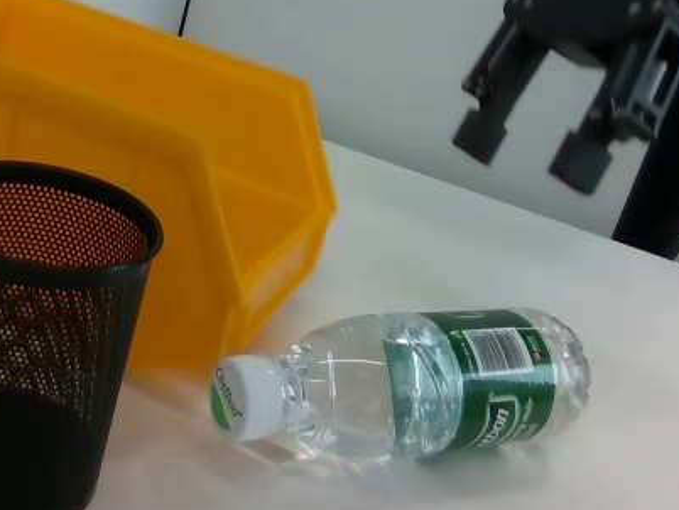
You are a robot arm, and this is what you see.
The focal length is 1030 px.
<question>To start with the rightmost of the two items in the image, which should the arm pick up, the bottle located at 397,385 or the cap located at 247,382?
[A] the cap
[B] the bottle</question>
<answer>[B] the bottle</answer>
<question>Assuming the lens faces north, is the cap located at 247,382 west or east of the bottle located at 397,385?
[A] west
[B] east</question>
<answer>[A] west</answer>
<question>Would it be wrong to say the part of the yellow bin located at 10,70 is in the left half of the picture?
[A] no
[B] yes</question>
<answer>[A] no</answer>
